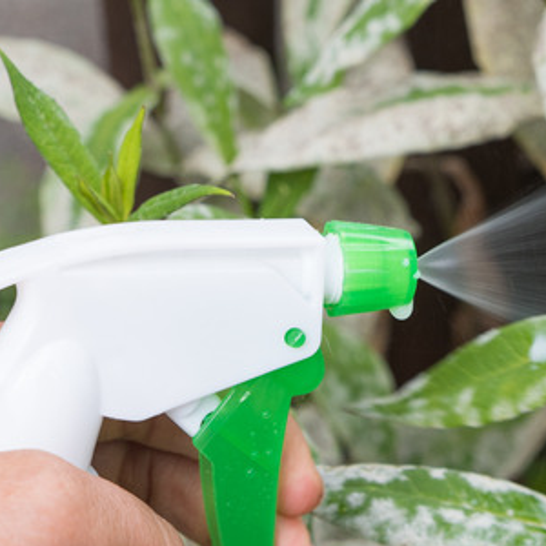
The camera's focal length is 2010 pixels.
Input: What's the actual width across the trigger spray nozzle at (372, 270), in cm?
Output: About 2.1 centimetres, judging by the image.
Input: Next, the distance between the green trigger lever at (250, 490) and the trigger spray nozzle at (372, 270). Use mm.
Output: About 63 millimetres apart.
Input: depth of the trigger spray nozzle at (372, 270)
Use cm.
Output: The trigger spray nozzle at (372, 270) sits about 46.3 centimetres away.
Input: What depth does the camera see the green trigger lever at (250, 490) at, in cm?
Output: The camera is 48.6 centimetres from the green trigger lever at (250, 490).
